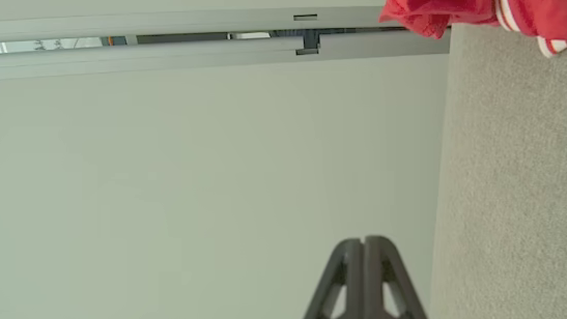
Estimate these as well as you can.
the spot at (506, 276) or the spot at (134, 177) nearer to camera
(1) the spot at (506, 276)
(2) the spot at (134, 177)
1
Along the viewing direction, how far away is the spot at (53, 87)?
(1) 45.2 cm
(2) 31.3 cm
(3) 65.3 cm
3
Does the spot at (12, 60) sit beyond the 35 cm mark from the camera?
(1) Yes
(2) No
1
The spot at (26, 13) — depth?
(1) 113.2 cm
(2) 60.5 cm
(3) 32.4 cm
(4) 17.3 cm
2
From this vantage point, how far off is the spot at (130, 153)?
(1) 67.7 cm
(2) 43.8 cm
1
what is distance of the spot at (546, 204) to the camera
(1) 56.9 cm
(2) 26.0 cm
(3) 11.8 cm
2
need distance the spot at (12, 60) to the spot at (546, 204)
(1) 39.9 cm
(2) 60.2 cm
2
